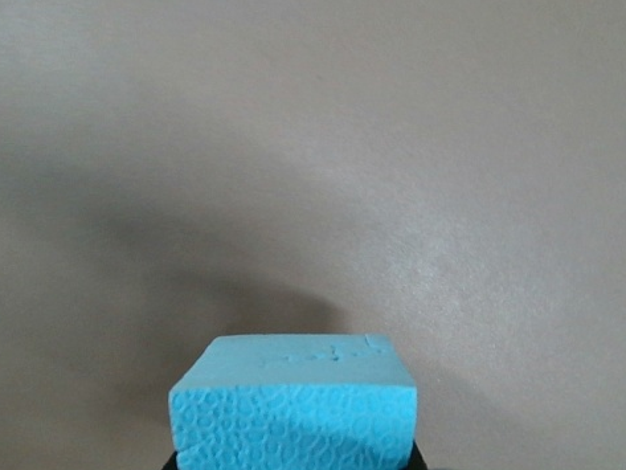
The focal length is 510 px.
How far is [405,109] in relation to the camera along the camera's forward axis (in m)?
0.216

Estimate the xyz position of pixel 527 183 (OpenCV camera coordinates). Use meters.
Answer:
(0.092, -0.022, 0.216)

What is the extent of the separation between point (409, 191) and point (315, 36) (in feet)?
0.248

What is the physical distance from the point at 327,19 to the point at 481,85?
2.77 inches

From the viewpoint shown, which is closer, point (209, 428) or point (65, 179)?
point (209, 428)

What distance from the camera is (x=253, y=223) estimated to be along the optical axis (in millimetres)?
217

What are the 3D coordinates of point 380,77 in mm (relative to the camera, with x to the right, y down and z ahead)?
(29, -66, 216)

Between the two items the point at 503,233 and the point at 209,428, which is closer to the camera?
the point at 209,428

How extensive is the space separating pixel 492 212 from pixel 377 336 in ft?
0.264

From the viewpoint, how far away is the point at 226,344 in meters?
0.167

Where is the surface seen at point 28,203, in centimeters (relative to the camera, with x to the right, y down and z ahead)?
(-11.8, -1.3, 21.8)

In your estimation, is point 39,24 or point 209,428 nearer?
point 209,428

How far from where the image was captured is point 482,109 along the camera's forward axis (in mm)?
216

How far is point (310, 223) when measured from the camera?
21.7 cm

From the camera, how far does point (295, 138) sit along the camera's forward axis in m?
0.217

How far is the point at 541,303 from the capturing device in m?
0.216

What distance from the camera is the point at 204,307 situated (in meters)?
0.217

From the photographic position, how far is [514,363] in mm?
217

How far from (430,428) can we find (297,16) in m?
0.184

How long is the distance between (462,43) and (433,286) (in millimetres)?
104

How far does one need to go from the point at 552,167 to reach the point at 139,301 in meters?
0.185
